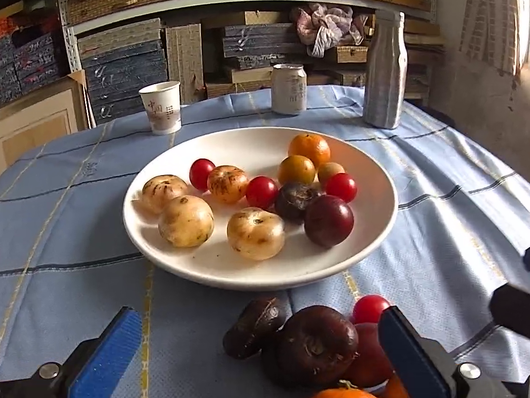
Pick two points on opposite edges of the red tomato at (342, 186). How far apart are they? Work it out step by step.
Real size ~ 3.0 cm
Endpoints: (328, 180), (357, 192)
Size in the image = sqrt((357 - 328)**2 + (192 - 180)**2) = 31 px
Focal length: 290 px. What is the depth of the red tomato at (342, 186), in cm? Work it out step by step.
Distance from the camera = focal length * real size / size in the image = 290 * 3.0 / 31 = 28.1 cm
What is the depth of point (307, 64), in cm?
124.1
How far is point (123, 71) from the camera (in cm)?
107.6
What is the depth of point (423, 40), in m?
1.120
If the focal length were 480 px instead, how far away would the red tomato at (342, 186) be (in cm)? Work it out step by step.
Distance from the camera = focal length * real size / size in the image = 480 * 3.0 / 31 = 46.5 cm
